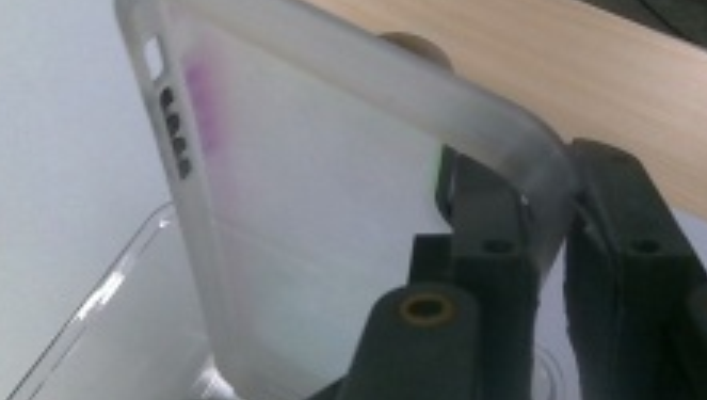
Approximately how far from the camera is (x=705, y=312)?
6.6 centimetres

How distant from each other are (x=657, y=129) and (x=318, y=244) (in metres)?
0.192

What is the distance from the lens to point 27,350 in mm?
231

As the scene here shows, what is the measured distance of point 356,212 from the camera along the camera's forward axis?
0.447 feet

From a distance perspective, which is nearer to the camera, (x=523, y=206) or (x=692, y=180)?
(x=523, y=206)

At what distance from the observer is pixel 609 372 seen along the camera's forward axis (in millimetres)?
78

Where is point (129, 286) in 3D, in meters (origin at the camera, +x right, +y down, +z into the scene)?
(-0.069, 0.027, 0.239)

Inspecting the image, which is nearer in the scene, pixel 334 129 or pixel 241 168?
pixel 334 129

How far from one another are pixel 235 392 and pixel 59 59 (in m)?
0.148

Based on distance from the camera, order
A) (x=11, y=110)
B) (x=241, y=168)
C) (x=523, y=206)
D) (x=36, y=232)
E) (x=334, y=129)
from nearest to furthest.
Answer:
1. (x=523, y=206)
2. (x=334, y=129)
3. (x=241, y=168)
4. (x=36, y=232)
5. (x=11, y=110)

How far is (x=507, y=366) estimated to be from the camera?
0.080m

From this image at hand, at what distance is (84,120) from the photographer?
0.270 m

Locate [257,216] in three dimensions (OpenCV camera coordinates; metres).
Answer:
(-0.019, 0.003, 0.153)

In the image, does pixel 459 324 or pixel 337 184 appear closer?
pixel 459 324

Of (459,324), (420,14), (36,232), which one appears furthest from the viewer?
(420,14)

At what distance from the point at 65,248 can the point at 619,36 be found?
24.3cm

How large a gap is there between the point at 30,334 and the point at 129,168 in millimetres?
61

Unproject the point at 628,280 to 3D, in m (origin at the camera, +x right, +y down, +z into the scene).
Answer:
(0.030, 0.009, 0.073)

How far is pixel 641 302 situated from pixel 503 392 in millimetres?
19

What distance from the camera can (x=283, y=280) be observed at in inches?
6.96

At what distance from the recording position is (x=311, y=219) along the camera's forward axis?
147mm

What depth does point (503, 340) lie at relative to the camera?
0.260 ft

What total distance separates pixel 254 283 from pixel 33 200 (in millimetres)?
112
